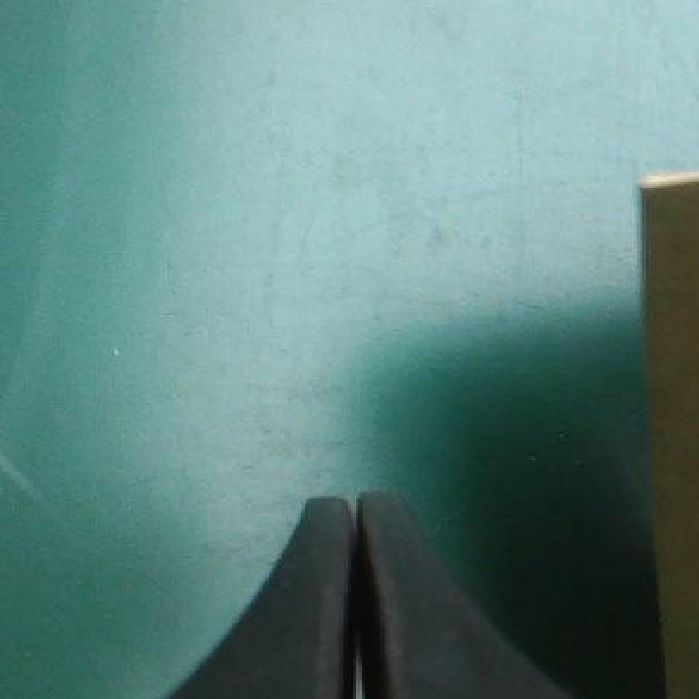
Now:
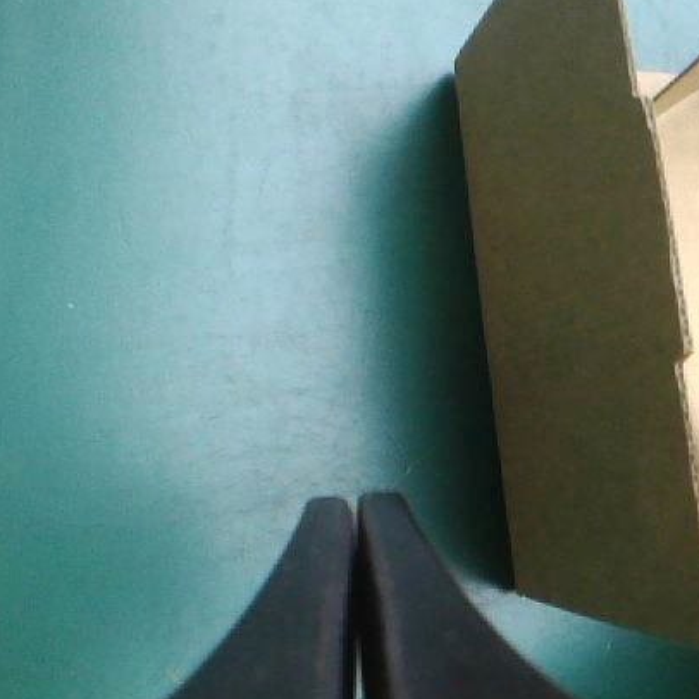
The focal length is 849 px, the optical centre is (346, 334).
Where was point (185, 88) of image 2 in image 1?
[235, 146]
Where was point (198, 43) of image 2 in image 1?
[250, 103]
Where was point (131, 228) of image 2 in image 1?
[177, 278]
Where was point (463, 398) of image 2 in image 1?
[494, 458]
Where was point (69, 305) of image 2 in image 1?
[114, 351]
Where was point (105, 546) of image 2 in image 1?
[135, 590]
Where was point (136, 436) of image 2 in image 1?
[171, 482]
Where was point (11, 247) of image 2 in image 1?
[61, 292]
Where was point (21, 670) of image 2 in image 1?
out of view
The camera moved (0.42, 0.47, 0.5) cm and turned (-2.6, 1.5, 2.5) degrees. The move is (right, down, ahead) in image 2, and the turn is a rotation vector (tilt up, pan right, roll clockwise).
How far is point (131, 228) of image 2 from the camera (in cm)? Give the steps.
Same point in image 1: (177, 278)
Lens distortion: small
With the camera's turn undone = (177, 278) rotated by (2.6, -1.5, -2.5) degrees = (150, 247)
Shift in x = 150 - 131 = 19 px
Pixels from centre = 150 - 346 = -196 px
Depth = (focal length · move right - pixels from centre · move ahead) / shift = (849 · 0.42 - (-196) · 0.5) / 19 = (356.58 - (-98)) / 19 = 454.58 / 19 = 23.9 cm
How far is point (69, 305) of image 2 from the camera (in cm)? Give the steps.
Same point in image 1: (114, 351)
Lens distortion: small
With the camera's turn undone = (114, 351) rotated by (2.6, -1.5, -2.5) degrees = (90, 323)
Shift in x = 90 - 69 = 21 px
Pixels from centre = 90 - 346 = -256 px
Depth = (focal length · move right - pixels from centre · move ahead) / shift = (849 · 0.42 - (-256) · 0.5) / 21 = (356.58 - (-128)) / 21 = 484.58 / 21 = 23.1 cm
